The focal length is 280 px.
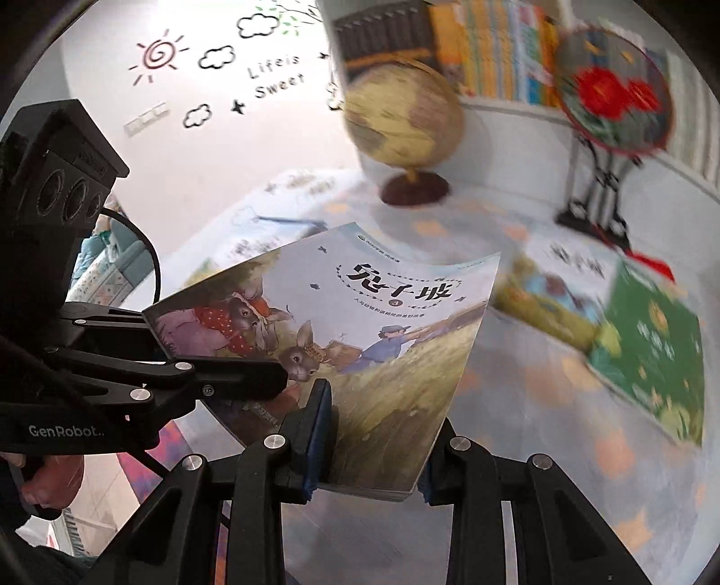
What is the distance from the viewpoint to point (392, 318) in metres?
0.160

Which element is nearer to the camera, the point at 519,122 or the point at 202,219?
the point at 519,122

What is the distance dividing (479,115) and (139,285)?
5.170ft

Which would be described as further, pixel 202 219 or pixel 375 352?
pixel 202 219

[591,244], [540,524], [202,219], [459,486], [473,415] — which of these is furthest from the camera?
[202,219]

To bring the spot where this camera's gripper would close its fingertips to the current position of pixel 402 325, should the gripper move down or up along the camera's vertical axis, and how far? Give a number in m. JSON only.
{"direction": "up", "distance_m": 0.033}

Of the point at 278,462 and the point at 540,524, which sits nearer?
the point at 540,524

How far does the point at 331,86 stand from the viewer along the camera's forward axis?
4.946ft

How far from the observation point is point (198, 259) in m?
0.523

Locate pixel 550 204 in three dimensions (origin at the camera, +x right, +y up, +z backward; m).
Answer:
(0.353, 0.216, -0.406)

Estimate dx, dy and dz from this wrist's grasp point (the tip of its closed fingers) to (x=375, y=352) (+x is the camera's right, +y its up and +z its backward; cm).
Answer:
(0.5, 1.9, -1.3)

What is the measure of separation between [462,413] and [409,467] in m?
0.161

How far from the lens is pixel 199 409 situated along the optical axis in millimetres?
267

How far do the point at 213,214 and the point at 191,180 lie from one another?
10.13 inches

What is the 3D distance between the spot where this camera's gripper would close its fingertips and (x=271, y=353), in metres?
0.053

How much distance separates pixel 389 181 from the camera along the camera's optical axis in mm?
511

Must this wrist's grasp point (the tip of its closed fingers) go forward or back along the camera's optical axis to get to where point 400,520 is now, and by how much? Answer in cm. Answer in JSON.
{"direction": "forward", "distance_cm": 4.0}

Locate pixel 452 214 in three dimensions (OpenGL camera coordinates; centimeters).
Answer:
(14.5, 17.0, -41.5)

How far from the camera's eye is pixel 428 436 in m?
0.084

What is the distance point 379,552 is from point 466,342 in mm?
172

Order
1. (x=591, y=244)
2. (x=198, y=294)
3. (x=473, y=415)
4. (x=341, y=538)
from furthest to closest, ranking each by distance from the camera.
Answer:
(x=591, y=244), (x=473, y=415), (x=341, y=538), (x=198, y=294)

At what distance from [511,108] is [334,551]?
0.636 metres

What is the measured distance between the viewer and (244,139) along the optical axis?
127.0 centimetres

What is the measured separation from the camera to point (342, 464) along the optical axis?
3.40 inches

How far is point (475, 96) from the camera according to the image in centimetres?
37.1

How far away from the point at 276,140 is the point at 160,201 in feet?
2.672

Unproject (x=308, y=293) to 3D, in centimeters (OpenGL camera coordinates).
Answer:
(-3.5, 1.6, -17.2)
